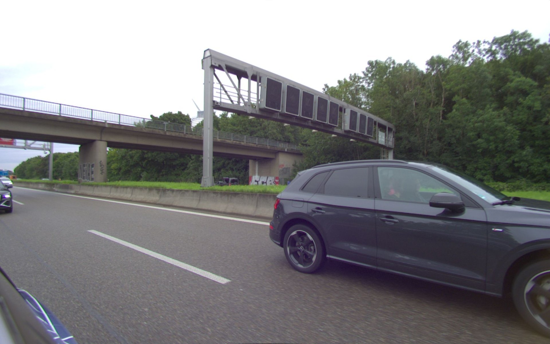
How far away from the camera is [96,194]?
68.5 feet

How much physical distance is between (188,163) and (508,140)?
65887 mm

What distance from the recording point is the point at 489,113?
92.8ft

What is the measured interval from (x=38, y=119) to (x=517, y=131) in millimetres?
43578

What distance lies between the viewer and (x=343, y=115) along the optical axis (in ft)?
82.4

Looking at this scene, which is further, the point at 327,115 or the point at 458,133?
the point at 458,133

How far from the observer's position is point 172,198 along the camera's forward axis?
13.8 meters

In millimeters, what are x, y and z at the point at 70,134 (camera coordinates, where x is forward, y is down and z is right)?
(25867, -3245, -18077)

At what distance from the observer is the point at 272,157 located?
4620 centimetres

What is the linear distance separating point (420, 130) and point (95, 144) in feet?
129

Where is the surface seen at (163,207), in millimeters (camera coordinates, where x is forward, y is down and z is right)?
(13389, 1646, -5039)

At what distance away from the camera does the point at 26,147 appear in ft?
125

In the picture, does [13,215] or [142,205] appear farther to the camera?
[142,205]

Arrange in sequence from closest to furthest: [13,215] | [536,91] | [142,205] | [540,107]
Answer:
[13,215] → [142,205] → [540,107] → [536,91]

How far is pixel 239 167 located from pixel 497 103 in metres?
37.6

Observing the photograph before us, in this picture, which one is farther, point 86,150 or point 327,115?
point 86,150

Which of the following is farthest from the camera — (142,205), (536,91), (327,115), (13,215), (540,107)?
(536,91)

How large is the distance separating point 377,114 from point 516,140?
14.3m

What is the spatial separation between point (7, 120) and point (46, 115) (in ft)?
8.61

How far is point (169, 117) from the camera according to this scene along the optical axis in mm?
76967

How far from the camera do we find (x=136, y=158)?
7215 cm

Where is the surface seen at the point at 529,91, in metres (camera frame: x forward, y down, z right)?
(29.28, -7.96, 26.47)

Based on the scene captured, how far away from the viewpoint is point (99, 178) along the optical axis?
89.0ft
